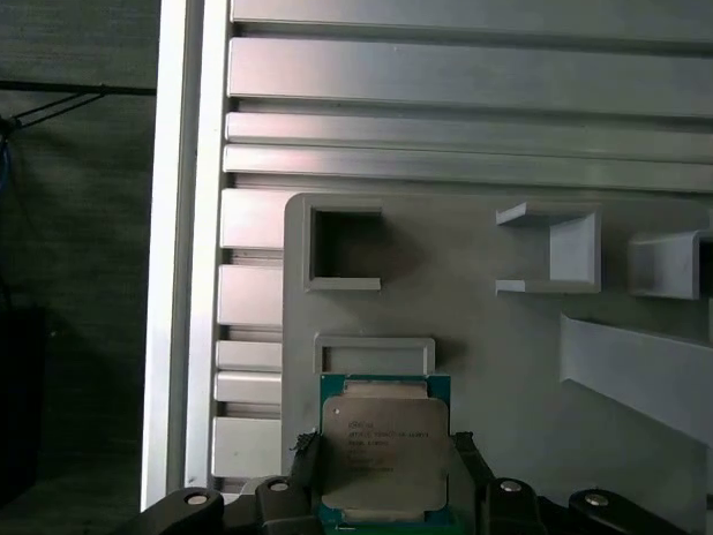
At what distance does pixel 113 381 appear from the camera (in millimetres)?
1056

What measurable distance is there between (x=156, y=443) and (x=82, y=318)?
3.228 ft

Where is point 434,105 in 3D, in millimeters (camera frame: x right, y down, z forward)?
(40, -84, 238)

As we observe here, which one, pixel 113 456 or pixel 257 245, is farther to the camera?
pixel 113 456

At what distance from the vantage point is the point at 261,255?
0.784 feet

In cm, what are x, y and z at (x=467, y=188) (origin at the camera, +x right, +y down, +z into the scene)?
(5.8, -4.1, 23.7)

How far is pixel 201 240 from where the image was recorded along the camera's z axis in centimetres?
23.7

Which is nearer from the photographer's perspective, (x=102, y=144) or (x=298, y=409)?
(x=298, y=409)

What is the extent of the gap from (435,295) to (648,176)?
129 millimetres

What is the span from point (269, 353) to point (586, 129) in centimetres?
20.2

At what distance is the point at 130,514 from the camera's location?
1.058 meters

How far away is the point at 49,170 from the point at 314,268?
1.152 m

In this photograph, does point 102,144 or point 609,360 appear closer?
point 609,360

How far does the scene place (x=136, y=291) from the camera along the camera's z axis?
106.3cm

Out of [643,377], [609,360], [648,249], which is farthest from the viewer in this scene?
[648,249]

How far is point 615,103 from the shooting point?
0.237m

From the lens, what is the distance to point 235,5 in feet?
0.780

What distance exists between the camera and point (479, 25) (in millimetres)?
237

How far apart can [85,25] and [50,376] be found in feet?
2.739

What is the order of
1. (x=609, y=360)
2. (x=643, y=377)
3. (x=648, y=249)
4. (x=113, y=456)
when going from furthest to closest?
(x=113, y=456) > (x=648, y=249) > (x=609, y=360) > (x=643, y=377)

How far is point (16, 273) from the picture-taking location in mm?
1064

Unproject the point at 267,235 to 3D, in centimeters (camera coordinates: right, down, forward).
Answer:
(-4.6, -1.6, 23.7)

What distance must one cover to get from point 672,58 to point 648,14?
26mm
